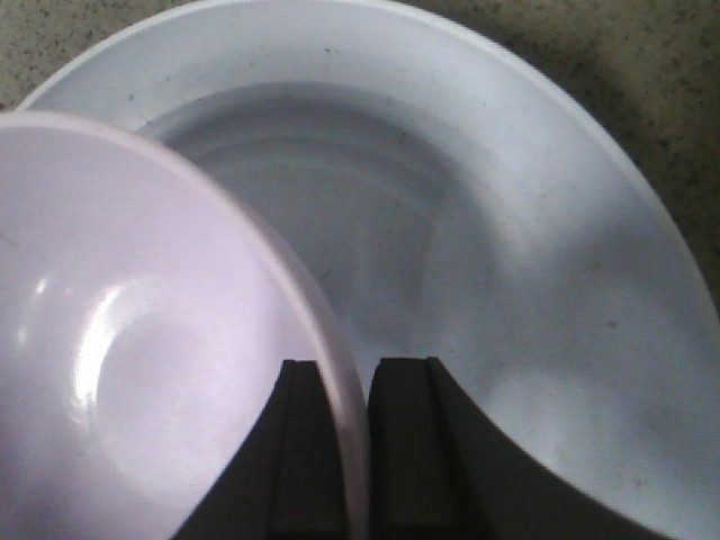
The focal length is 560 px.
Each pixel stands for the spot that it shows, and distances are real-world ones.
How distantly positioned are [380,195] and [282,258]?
2.56 inches

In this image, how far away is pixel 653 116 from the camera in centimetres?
14.3

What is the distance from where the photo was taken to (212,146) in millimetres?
167

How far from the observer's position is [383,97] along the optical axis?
145mm

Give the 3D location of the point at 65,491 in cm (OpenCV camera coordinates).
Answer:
(-8.1, 6.6, 15.6)

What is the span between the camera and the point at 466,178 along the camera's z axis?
0.14 meters

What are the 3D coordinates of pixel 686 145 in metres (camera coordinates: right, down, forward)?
(0.081, -0.026, 0.140)

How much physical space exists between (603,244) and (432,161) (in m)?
0.05

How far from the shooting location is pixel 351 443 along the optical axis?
87mm

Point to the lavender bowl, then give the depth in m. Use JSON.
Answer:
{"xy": [136, 372], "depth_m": 0.159}

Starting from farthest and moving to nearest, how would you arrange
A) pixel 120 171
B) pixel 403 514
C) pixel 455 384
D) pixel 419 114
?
pixel 419 114, pixel 120 171, pixel 455 384, pixel 403 514

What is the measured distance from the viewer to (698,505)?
109 mm

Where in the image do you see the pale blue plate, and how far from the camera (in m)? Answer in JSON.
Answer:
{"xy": [540, 259], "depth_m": 0.137}

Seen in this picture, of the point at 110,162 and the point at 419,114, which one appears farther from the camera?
the point at 419,114

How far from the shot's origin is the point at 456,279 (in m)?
0.15

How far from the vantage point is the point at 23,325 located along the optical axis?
0.15 metres

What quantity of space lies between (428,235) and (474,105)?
37 mm

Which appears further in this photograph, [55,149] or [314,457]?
[55,149]

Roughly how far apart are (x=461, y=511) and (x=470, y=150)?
9.0 centimetres
